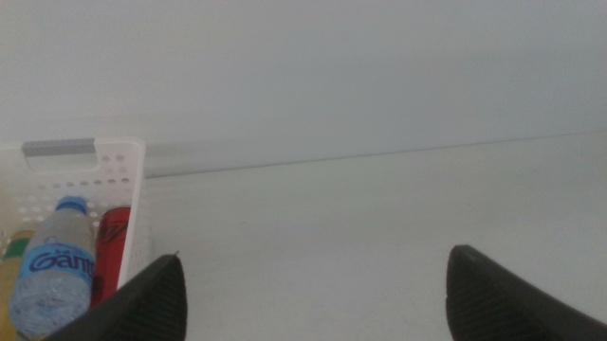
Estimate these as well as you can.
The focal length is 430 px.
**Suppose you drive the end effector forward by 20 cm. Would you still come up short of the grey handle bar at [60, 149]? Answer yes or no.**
Yes.

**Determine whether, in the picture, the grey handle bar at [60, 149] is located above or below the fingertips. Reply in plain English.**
In the picture, the grey handle bar at [60, 149] is above the fingertips.

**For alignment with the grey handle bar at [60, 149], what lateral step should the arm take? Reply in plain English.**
Close to 26.5 cm to the left.

